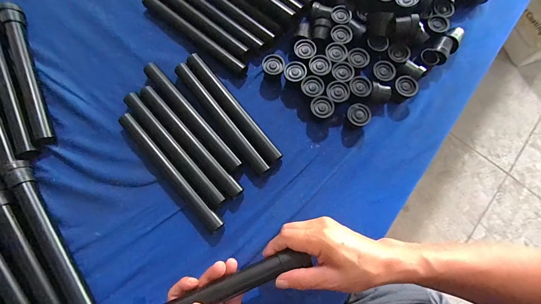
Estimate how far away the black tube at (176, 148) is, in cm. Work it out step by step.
Endpoints: (126, 96), (220, 204)
True size ~ 21.6 cm
Size in pixels = sqrt((220 - 126)**2 + (204 - 96)**2) = 143 px
Focal length ~ 260 px
Depth = focal length * true size / size in pixels = 260 * 21.6 / 143 = 39.3 cm
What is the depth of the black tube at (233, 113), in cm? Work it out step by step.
Endpoints: (189, 55), (276, 160)
True size ~ 21.7 cm
Size in pixels = sqrt((276 - 189)**2 + (160 - 55)**2) = 136 px
Depth = focal length * true size / size in pixels = 260 * 21.7 / 136 = 41.5 cm
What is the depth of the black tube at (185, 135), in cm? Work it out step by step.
Endpoints: (141, 89), (237, 195)
True size ~ 21.7 cm
Size in pixels = sqrt((237 - 141)**2 + (195 - 89)**2) = 143 px
Depth = focal length * true size / size in pixels = 260 * 21.7 / 143 = 39.5 cm
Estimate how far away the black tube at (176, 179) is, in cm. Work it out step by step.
Endpoints: (121, 116), (218, 229)
True size ~ 21.9 cm
Size in pixels = sqrt((218 - 121)**2 + (229 - 116)**2) = 149 px
Depth = focal length * true size / size in pixels = 260 * 21.9 / 149 = 38.2 cm
